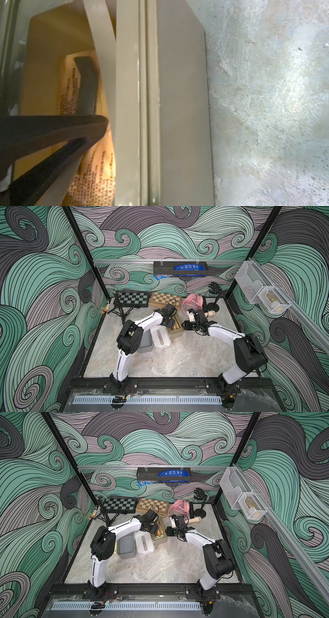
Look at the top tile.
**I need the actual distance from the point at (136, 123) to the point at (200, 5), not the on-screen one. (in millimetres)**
Approximately 128 mm

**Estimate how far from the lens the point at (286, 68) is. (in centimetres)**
Approximately 15 cm

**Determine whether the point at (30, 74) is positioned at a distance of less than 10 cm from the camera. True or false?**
False

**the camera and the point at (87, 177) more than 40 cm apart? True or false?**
False

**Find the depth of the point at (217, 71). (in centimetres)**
Approximately 17 cm

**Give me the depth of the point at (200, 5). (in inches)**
Approximately 7 in

